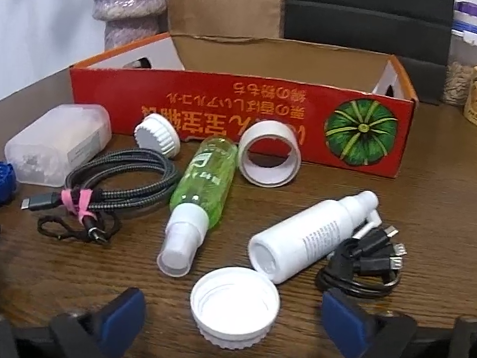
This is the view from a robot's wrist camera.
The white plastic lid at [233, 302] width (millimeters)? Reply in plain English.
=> To fit around the white plastic lid at [233, 302], the fingers should spread 39 millimeters.
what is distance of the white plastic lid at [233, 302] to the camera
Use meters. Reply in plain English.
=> The white plastic lid at [233, 302] is at a depth of 0.164 meters.
